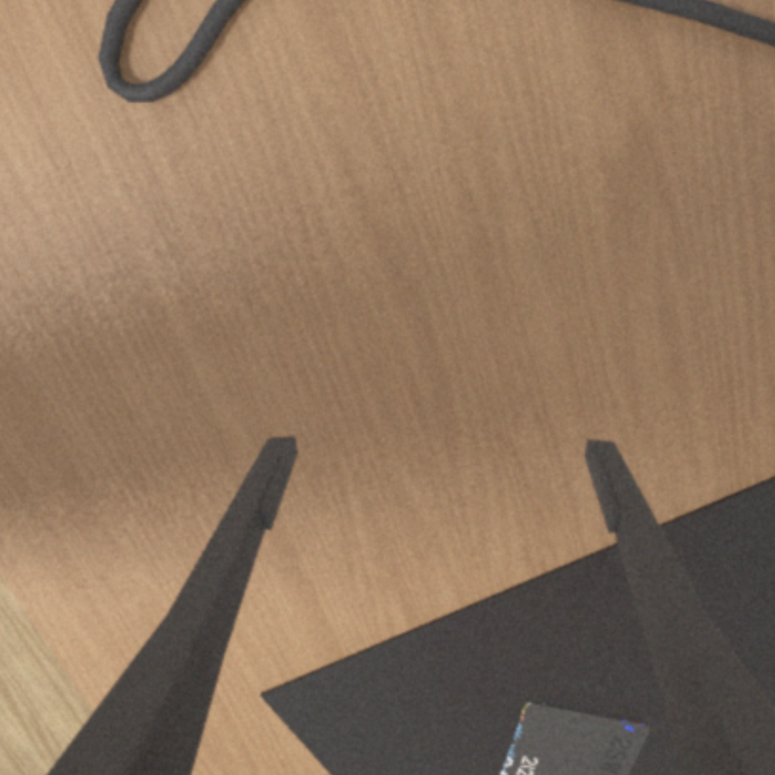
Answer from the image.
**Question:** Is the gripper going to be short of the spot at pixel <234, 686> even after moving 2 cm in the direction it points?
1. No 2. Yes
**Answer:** 2.

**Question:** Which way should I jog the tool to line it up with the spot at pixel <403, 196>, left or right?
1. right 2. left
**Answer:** 2.

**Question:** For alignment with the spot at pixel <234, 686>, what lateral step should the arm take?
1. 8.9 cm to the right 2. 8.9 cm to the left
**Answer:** 2.

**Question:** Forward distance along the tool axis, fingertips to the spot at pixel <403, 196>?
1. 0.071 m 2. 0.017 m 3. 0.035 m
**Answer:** 1.

